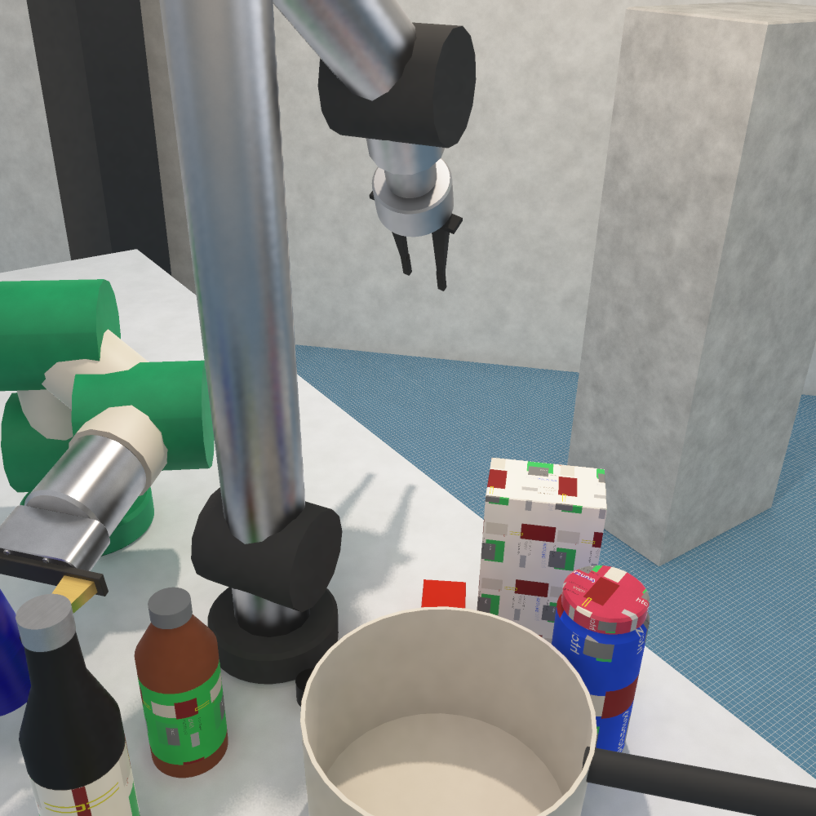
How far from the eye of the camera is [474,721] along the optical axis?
0.728m

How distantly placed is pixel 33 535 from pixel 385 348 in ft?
7.835

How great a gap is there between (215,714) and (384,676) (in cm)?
13.3

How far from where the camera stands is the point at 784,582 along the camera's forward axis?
2.025 metres

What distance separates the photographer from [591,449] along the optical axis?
2145mm

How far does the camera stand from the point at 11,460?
857mm

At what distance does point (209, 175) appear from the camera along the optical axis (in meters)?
0.563

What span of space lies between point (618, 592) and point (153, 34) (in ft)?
8.455

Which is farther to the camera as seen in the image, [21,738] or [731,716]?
[731,716]

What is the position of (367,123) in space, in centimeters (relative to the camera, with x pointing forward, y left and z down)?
(68.5, 3.1, -22.1)

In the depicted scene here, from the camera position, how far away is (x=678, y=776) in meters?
0.543

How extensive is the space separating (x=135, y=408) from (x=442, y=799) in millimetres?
414

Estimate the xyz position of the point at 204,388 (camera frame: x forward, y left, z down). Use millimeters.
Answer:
(810, 187, -18)

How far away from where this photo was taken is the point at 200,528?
2.408ft

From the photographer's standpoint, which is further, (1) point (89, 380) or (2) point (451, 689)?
(1) point (89, 380)

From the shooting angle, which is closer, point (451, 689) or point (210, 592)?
point (451, 689)

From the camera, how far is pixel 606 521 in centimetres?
216.8
